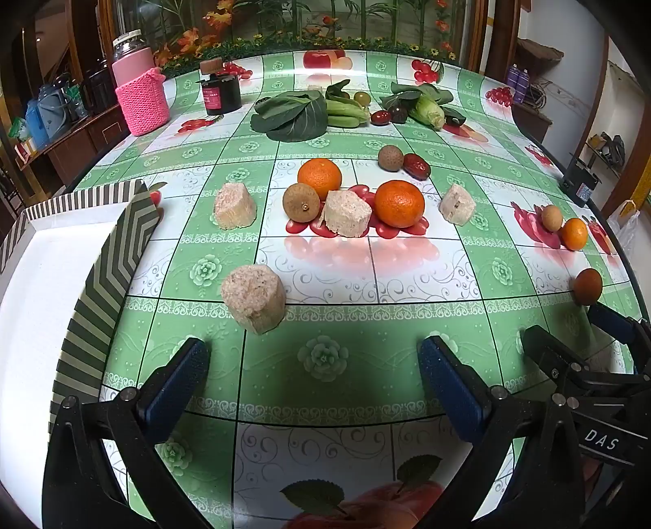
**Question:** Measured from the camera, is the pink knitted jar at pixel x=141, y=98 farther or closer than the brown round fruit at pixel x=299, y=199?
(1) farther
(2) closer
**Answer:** 1

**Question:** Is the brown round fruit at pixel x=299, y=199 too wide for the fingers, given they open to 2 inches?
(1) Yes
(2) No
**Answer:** 2

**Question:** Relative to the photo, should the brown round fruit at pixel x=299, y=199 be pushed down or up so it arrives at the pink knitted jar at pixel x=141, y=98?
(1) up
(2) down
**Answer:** 1

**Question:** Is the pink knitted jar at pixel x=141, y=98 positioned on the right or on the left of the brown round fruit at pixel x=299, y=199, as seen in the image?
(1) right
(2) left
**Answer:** 2

